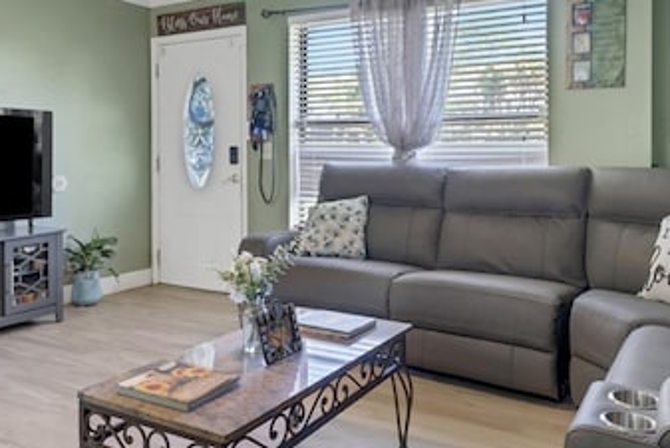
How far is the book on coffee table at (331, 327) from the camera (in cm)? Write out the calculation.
Edges: (295, 314), (375, 326)
Real size ≈ 30.8 cm
Apparent size = √((375 - 295)² + (326 - 314)²) = 81 px
Focal length ≈ 600 px
Distance = focal length · real size / apparent size = 600 · 30.8 / 81 = 228.1 cm
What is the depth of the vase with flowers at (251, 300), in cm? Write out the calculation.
Edges: (288, 245), (248, 353)
Real size ≈ 38.4 cm
Apparent size = √((288 - 248)² + (353 - 245)²) = 115 px
Distance = focal length · real size / apparent size = 600 · 38.4 / 115 = 200.3 cm
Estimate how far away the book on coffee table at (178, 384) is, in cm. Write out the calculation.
Edges: (118, 391), (238, 377)
Real size ≈ 33.3 cm
Apparent size = √((238 - 118)² + (391 - 377)²) = 121 px
Distance = focal length · real size / apparent size = 600 · 33.3 / 121 = 165.1 cm
